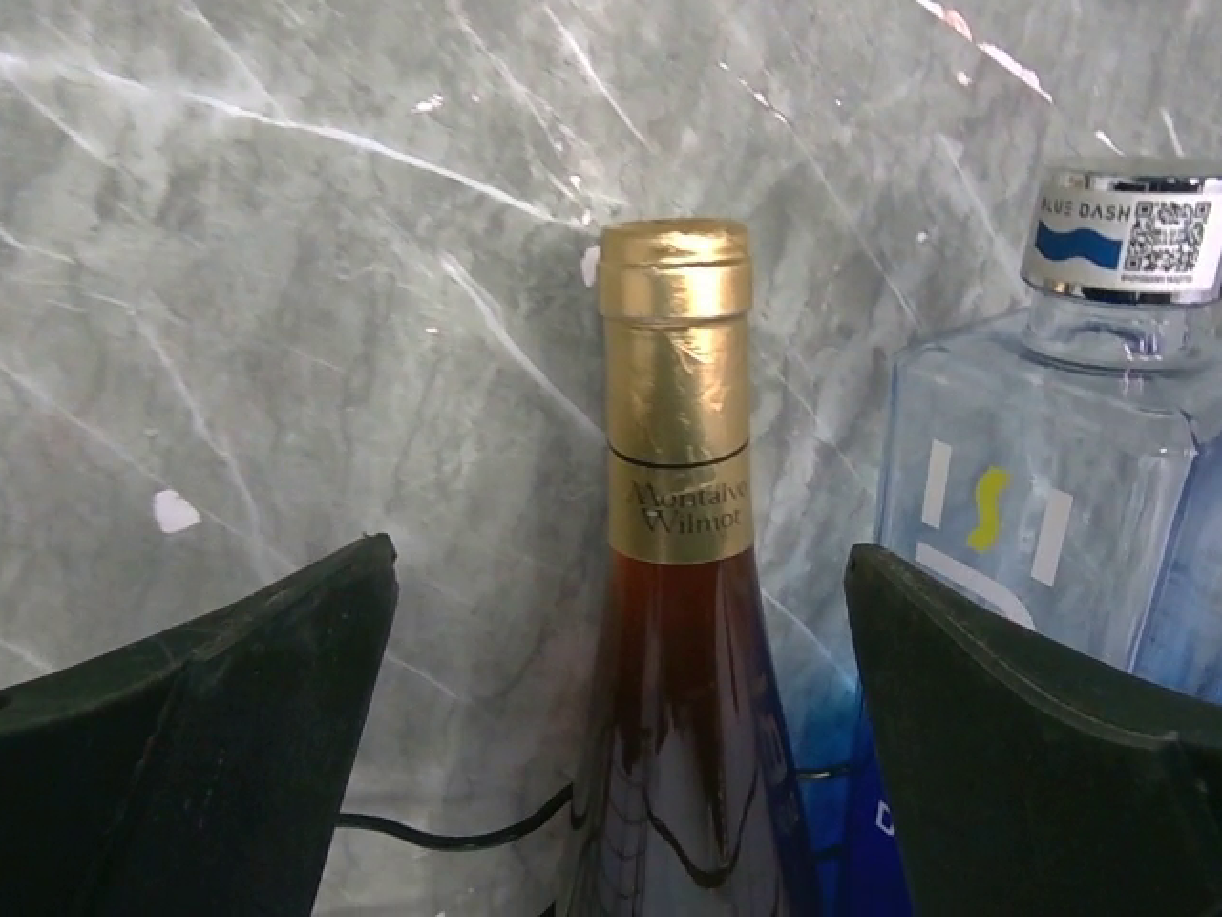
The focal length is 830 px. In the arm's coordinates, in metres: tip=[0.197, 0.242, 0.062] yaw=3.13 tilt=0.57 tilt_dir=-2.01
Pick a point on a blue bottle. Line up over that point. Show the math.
Blue bottle: pixel (1100, 434)
Going straight down, the gripper lands at: (596, 521)
Error right in the image ~ 0.079 m
Error up in the image ~ 0.024 m
Image right, in the arm's axes = (cos(yaw), sin(yaw)) = (cos(3.13), sin(3.13)) = (-1.000, 0.012)
Image up, in the arm's axes = (-sin(yaw), cos(yaw)) = (-0.012, -1.000)
Move = error right * image right + error up * image up = 0.079 * (-1.000, 0.012) + 0.024 * (-0.012, -1.000) = (-0.079, -0.023) m
Target = tip + move = (0.197, 0.242) + (-0.079, -0.023) = (0.118, 0.219) m
Length of the move = sqrt((-0.079)**2 + (-0.023)**2) = 0.082 m
Lined up before the move (within 0.02 m)? 0.082 >= 0.02, so no
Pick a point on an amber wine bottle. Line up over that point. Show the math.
Amber wine bottle: pixel (690, 839)
Going straight down, the gripper lands at: (596, 521)
Error right in the image ~ 0.015 m
Error up in the image ~ -0.071 m
Image right, in the arm's axes = (cos(yaw), sin(yaw)) = (cos(3.13), sin(3.13)) = (-1.000, 0.012)
Image up, in the arm's axes = (-sin(yaw), cos(yaw)) = (-0.012, -1.000)
Move = error right * image right + error up * image up = 0.015 * (-1.000, 0.012) + (-0.071) * (-0.012, -1.000) = (-0.014, 0.071) m
Target = tip + move = (0.197, 0.242) + (-0.014, 0.071) = (0.183, 0.313) m
Length of the move = sqrt((-0.014)**2 + 0.071**2) = 0.072 m
Lined up before the move (within 0.02 m)? 0.072 >= 0.02, so no
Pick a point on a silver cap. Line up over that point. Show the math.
Silver cap: pixel (1140, 218)
Going straight down, the gripper lands at: (596, 521)
Error right in the image ~ 0.084 m
Error up in the image ~ 0.059 m
Image right, in the arm's axes = (cos(yaw), sin(yaw)) = (cos(3.13), sin(3.13)) = (-1.000, 0.012)
Image up, in the arm's axes = (-sin(yaw), cos(yaw)) = (-0.012, -1.000)
Move = error right * image right + error up * image up = 0.084 * (-1.000, 0.012) + 0.059 * (-0.012, -1.000) = (-0.085, -0.058) m
Target = tip + move = (0.197, 0.242) + (-0.085, -0.058) = (0.112, 0.184) m
Length of the move = sqrt((-0.085)**2 + (-0.058)**2) = 0.103 m
Lined up before the move (within 0.02 m)? 0.103 >= 0.02, so no
